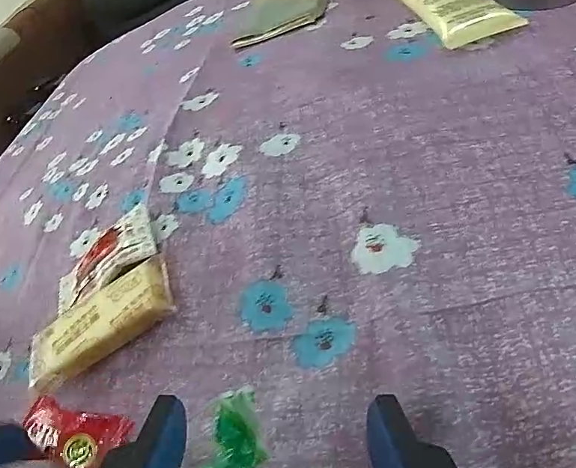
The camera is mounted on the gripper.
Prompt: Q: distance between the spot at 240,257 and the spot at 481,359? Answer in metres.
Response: Estimated: 0.107 m.

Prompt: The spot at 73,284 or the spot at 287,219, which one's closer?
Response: Looks like the spot at 287,219.

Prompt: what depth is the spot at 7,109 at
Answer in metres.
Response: Roughly 1.296 m.

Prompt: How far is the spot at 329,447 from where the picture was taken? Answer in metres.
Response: 0.123 m or so.

